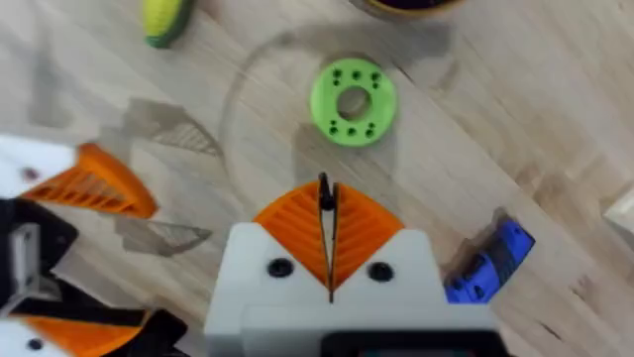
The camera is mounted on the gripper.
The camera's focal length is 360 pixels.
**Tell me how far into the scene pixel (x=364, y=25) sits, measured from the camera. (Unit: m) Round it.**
About 0.36 meters

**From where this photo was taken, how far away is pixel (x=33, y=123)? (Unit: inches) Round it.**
About 15 inches

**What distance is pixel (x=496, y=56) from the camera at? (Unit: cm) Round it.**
About 38 centimeters

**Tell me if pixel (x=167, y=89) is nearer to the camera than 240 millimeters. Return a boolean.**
False

